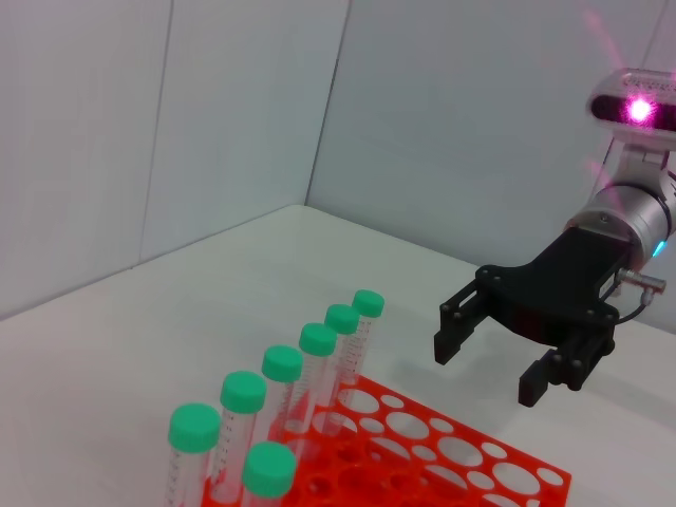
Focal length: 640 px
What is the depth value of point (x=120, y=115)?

around 552 mm

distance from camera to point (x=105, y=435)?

around 415 mm

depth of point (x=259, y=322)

around 608 mm

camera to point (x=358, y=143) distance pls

around 937 mm

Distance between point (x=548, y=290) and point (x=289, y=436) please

around 202 mm

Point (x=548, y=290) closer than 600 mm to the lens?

yes

